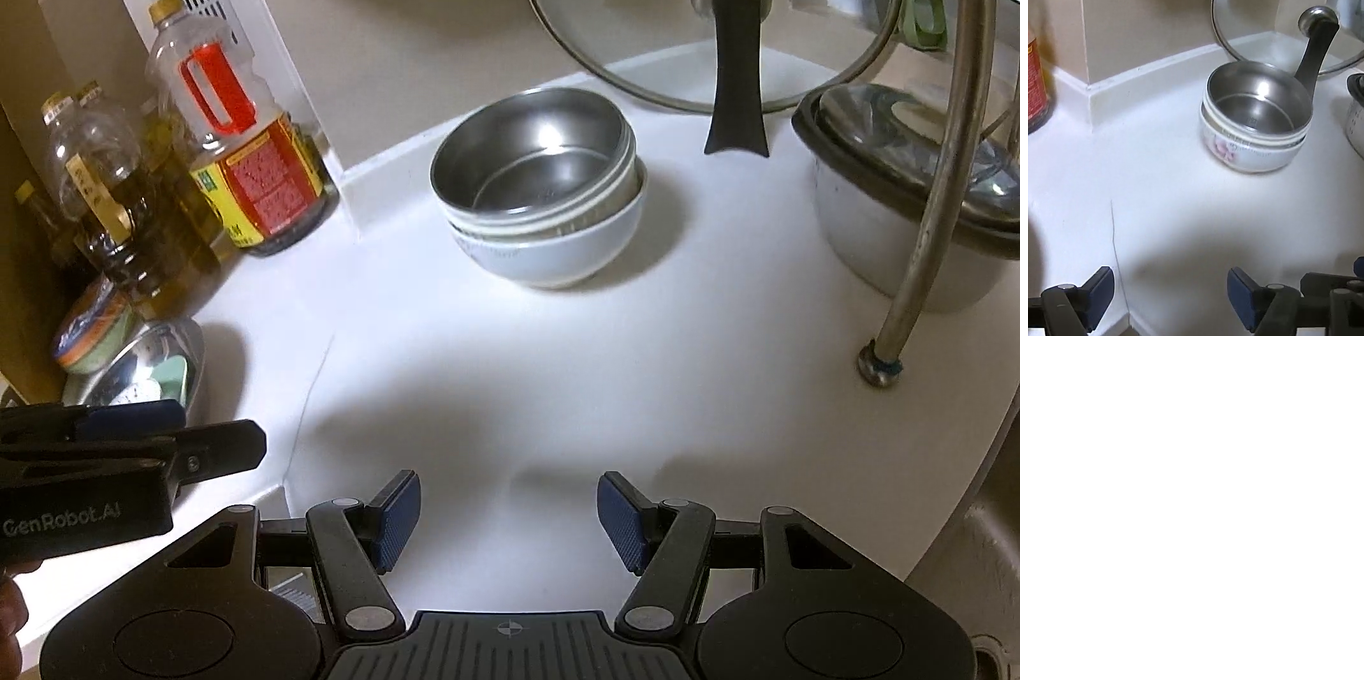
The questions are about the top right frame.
Is the point at [1177, 210] further back in the scene than the steel bowl at [1256, 104]? (yes/no)
no
I want to know how far the point at [1087, 242] is from the camera. I need it in inches. A rough figure will do.
roughly 10 inches
distance from camera to the point at [1046, 62]? I need it in inches. A rough figure will do.
roughly 16 inches
Check whether the distance from the camera to the point at [1147, 237] exceeds 20 inches. (yes/no)
no
What is the depth value of the point at [1342, 253]? I need it in inches. A rough figure will do.
roughly 11 inches
